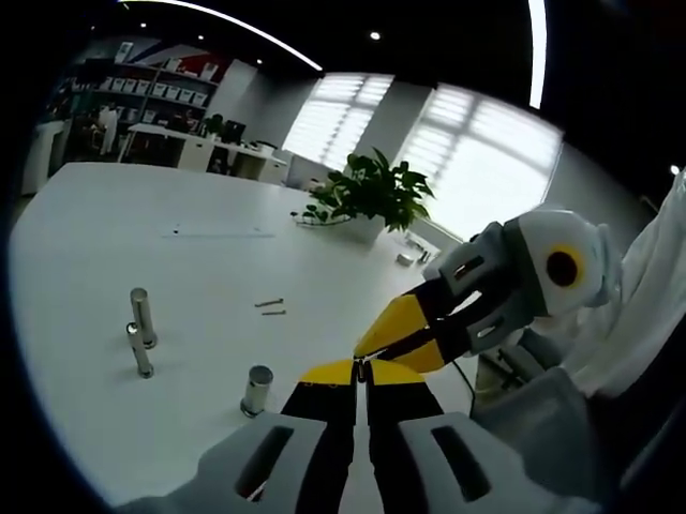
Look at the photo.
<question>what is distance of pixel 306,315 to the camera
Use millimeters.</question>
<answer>342 millimeters</answer>
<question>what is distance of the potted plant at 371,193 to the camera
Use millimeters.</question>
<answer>814 millimeters</answer>
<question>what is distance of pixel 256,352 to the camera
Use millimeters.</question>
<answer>232 millimeters</answer>
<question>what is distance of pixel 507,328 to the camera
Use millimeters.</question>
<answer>128 millimeters</answer>
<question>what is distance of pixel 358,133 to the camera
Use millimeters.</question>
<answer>2870 millimeters</answer>
